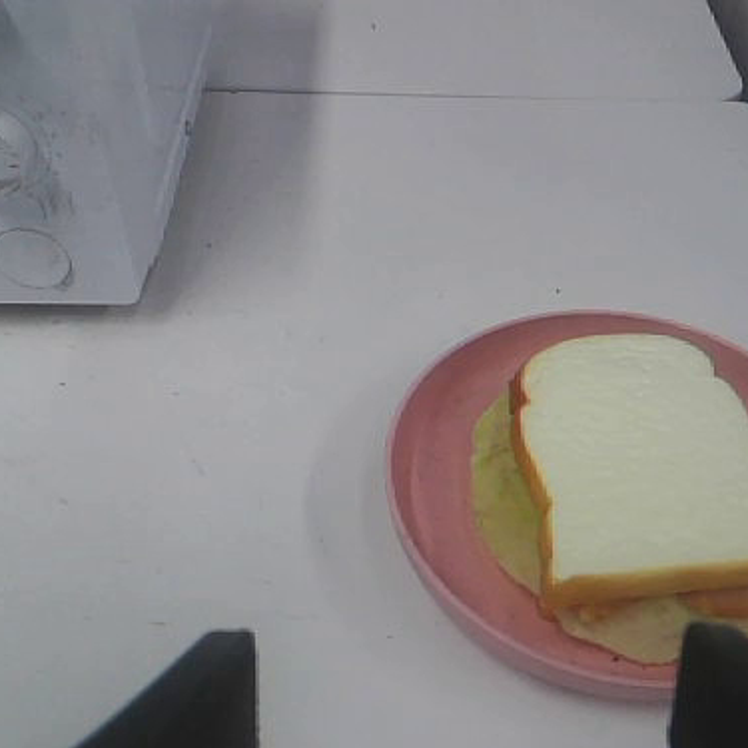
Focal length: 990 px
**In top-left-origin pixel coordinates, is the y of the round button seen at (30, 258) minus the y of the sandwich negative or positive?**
negative

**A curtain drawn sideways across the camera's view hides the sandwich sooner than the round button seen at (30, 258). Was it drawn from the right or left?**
right

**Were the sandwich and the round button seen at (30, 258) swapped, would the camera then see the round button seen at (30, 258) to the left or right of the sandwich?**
right

